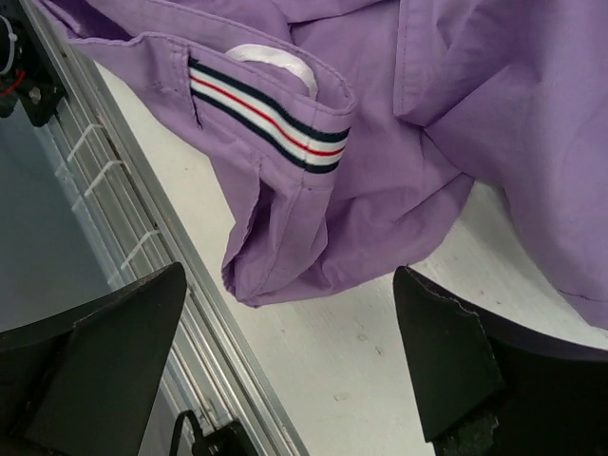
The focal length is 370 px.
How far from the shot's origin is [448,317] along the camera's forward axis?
0.094 metres

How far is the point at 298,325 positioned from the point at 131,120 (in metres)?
0.265

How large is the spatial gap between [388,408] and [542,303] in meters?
0.128

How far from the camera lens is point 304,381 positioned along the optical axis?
301 millimetres

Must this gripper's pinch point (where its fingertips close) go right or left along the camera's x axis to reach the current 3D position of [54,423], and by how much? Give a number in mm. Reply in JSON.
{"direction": "left", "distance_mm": 43}

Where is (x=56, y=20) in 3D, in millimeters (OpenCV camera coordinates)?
(-131, -113, 195)

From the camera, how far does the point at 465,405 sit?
0.277 ft

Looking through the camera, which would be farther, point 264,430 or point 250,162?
point 264,430

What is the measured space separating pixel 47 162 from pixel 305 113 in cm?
44.5

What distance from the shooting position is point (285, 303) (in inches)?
11.93

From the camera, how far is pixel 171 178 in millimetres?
353

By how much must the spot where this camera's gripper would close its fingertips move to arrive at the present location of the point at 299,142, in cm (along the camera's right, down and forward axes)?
(0.4, -5.4, 0.5)

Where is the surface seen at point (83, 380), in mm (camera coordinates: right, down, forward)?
(-49, 32, 81)

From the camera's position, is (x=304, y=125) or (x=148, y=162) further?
(x=148, y=162)

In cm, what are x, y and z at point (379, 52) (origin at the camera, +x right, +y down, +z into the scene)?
(5.0, -12.1, 24.7)

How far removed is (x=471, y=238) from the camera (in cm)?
23.0

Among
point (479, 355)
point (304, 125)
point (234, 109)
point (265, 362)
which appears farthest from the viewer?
point (265, 362)

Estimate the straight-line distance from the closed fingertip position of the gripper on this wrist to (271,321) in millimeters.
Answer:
173

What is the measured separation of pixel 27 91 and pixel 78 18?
1.090ft

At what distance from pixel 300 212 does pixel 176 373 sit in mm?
281

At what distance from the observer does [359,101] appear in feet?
0.836

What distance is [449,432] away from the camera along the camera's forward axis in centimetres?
9.4

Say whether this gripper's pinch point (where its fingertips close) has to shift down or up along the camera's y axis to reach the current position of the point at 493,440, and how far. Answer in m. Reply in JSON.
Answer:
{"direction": "down", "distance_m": 0.025}

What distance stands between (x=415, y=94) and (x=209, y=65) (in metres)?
0.122

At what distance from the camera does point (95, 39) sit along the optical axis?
0.625 ft

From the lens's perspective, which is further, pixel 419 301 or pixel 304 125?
pixel 304 125

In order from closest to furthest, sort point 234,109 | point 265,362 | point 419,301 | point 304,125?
point 419,301, point 304,125, point 234,109, point 265,362
